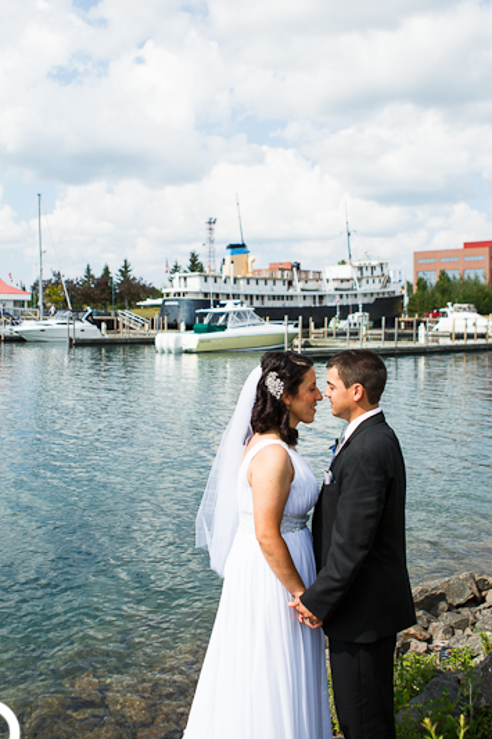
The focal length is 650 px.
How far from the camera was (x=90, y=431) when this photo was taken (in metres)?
17.4

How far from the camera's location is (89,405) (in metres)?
22.2

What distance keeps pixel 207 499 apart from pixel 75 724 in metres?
2.45

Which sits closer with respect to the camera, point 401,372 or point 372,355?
point 372,355

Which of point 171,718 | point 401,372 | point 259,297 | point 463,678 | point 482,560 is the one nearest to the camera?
point 463,678

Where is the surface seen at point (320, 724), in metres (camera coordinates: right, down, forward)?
(0.36, 1.73, 3.39)

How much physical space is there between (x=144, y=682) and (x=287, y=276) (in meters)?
68.3

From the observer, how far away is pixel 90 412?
20704 mm

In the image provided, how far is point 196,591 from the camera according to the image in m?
7.68

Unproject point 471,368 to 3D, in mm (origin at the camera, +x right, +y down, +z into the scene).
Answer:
(13343, -174, 39398)

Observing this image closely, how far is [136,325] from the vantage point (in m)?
71.1

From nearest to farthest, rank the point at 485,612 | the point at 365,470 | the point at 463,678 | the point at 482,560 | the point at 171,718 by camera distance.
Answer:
1. the point at 365,470
2. the point at 463,678
3. the point at 171,718
4. the point at 485,612
5. the point at 482,560

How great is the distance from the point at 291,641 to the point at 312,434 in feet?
48.4

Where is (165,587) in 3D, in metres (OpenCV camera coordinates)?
(-0.95, 2.51, 7.75)

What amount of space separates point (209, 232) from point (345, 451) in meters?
72.7

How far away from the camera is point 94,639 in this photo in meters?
6.47

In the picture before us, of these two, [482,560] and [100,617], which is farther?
[482,560]

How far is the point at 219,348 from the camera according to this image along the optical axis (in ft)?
156

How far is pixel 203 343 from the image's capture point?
46868 millimetres

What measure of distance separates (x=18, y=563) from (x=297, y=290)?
63967mm

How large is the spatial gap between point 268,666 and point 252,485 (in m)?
0.85

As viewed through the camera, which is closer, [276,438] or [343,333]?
[276,438]

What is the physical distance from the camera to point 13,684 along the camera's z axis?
223 inches
